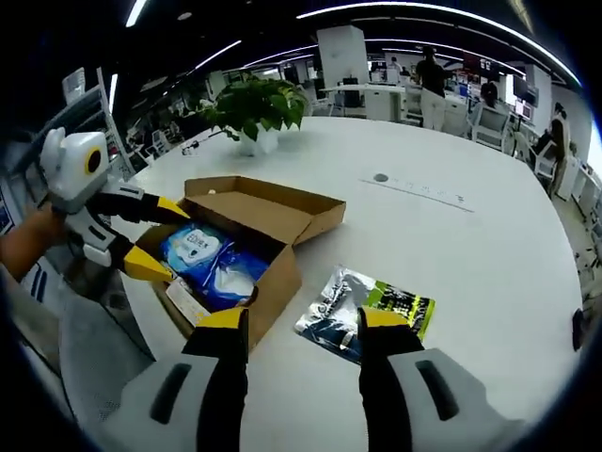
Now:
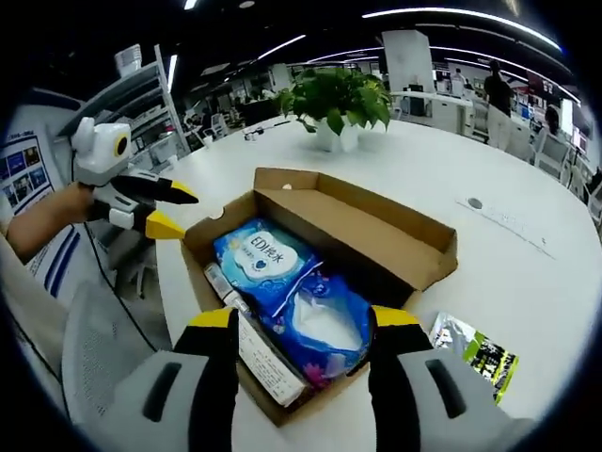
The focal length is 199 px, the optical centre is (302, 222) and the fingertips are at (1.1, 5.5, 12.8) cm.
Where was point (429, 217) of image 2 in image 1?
[320, 195]
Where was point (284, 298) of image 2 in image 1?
[209, 271]
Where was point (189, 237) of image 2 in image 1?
[140, 243]
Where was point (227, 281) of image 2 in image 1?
[173, 270]
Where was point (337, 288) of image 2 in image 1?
[244, 258]
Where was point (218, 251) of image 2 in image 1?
[164, 251]
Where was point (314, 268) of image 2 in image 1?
[228, 247]
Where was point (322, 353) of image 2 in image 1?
[232, 300]
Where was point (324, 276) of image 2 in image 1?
[237, 252]
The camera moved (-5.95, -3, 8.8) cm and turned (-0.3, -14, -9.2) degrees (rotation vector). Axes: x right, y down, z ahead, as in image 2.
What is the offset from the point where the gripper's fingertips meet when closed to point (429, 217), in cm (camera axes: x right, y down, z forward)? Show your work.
Same point in image 1: (320, 195)
Lens distortion: too large to triangulate
Estimated depth ~ 25.2 cm
Right of the camera ~ 18.9 cm
Down from the camera ~ -0.7 cm
Offset = (right, down, depth) - fingertips = (18.9, -0.7, 25.2) - (1.1, 5.5, 12.8) = (17.8, -6.2, 12.4) cm
Between the fingers? no
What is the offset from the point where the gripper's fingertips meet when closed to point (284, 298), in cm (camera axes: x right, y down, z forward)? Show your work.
Same point in image 1: (209, 271)
Lens distortion: small
Corrected for the turn = (209, 271) rotated by (0.3, 14, 9.2) degrees = (257, 255)
Parallax in y = 255 - 298 = -43 px
Pixels from centre = 255 - 222 = 33 px
Depth = (focal length * move down - pixels from centre * move ahead) / parallax = (199 * (-3) - 33 * 8.8) / (-43) = (-597 - 290.4) / (-43) = -887.4 / (-43) = 20.6 cm
Right of the camera ~ -1.9 cm
Down from the camera ~ 8.2 cm
Offset = (right, down, depth) - fingertips = (-1.9, 8.2, 20.6) - (1.1, 5.5, 12.8) = (-3.0, 2.7, 7.8) cm
Between the fingers? no
